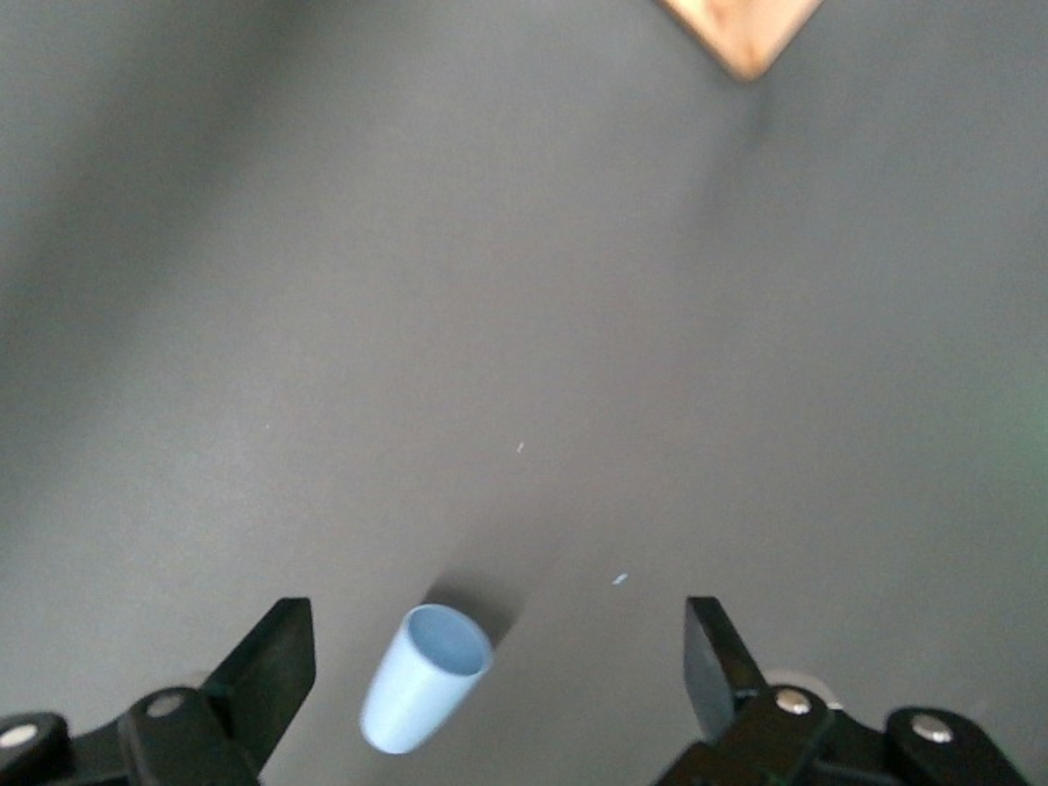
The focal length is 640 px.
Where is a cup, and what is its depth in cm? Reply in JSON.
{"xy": [438, 655], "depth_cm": 52.2}
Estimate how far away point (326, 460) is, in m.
0.53
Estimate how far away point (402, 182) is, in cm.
48.7
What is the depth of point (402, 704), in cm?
50.7
